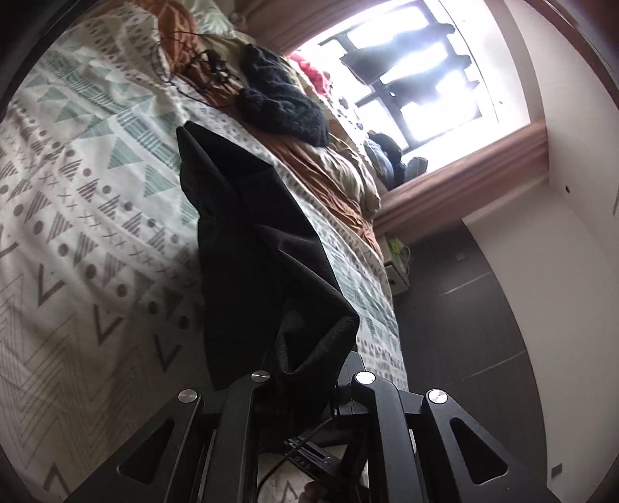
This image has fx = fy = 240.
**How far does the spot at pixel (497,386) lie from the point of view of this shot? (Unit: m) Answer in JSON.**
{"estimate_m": 1.11}

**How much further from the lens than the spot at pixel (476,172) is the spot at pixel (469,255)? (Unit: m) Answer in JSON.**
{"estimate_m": 0.32}

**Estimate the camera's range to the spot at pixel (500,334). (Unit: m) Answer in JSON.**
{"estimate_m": 1.27}

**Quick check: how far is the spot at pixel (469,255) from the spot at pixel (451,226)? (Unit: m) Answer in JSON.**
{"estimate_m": 0.36}

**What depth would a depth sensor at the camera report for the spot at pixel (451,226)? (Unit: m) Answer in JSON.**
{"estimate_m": 1.94}

